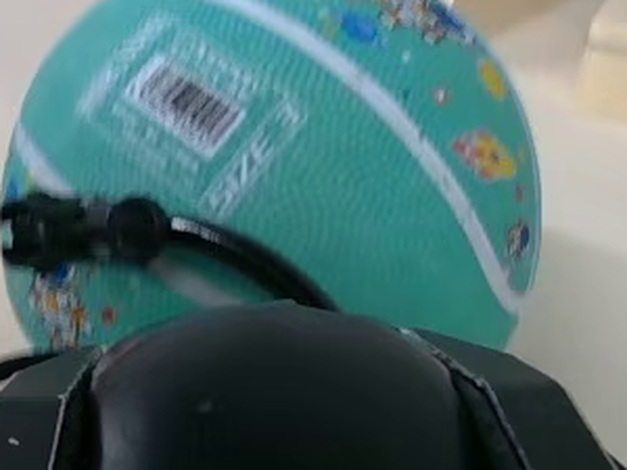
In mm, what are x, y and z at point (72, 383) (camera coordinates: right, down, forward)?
(-22, 14, 72)

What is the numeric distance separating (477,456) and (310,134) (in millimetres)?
158

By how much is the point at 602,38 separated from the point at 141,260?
0.41 meters

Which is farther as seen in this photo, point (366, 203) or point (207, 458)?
point (366, 203)

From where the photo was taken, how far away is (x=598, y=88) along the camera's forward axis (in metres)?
0.55

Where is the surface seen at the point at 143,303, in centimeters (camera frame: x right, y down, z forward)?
(-4.6, 1.8, 21.6)

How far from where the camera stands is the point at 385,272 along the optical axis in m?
0.23

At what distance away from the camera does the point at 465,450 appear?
0.232ft

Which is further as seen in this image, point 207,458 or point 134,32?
point 134,32

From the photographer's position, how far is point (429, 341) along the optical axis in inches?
3.49

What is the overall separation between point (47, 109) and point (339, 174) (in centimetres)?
9.2

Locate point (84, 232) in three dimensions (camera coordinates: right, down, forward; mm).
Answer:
(-58, -1, 202)

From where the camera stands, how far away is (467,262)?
0.24 metres

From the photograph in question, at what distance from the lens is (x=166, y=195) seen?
0.22 metres

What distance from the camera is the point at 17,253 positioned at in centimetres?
20.1

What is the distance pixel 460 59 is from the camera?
25.7 centimetres

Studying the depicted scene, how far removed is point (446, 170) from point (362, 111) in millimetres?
30

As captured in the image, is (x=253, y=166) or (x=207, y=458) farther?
(x=253, y=166)

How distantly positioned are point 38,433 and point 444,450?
0.111ft

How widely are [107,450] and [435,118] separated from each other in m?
0.19

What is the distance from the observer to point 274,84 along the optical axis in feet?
0.73
